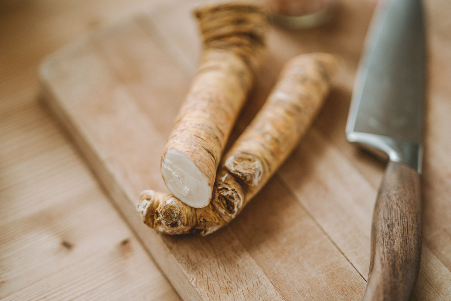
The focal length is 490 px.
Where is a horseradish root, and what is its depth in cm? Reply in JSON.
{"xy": [213, 98], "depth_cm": 30.3}
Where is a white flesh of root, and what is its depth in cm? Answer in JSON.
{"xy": [185, 179], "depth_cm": 26.1}
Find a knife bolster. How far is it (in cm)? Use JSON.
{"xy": [390, 148], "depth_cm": 30.0}
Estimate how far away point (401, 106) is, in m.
0.319
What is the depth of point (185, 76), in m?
0.358
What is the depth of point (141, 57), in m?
0.369
